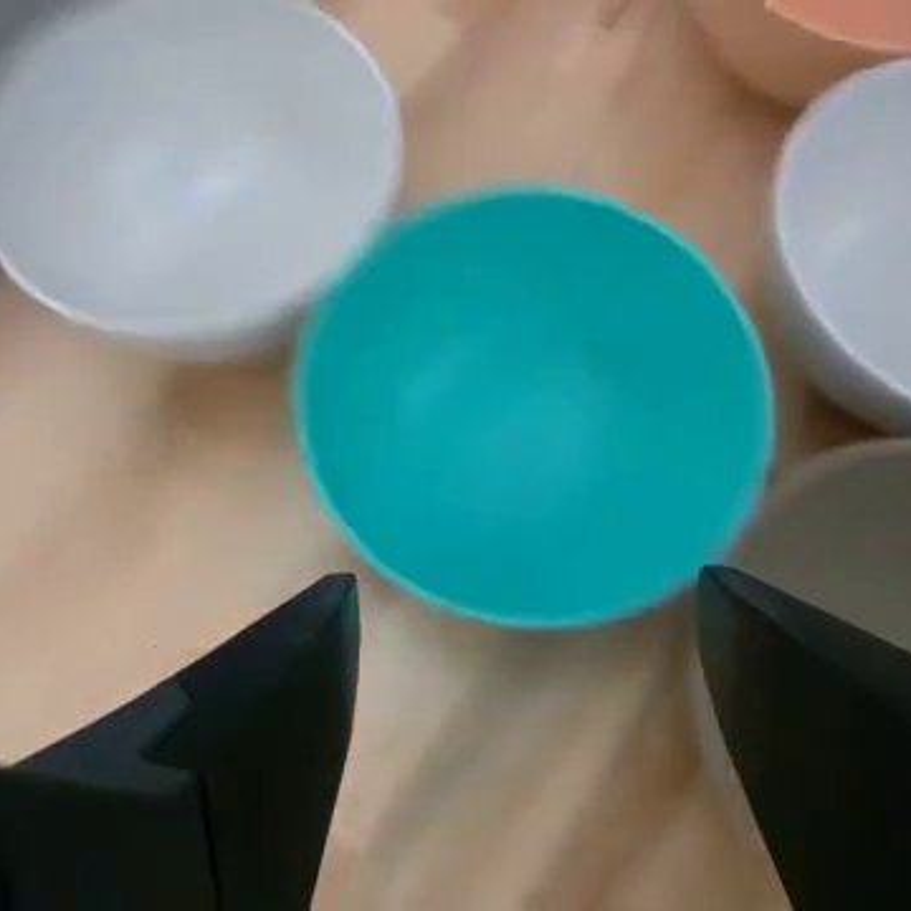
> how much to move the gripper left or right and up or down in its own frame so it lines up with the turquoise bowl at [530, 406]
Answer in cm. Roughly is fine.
right by 2 centimetres; down by 3 centimetres
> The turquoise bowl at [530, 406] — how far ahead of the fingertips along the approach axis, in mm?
214 millimetres
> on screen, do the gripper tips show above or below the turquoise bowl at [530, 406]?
below
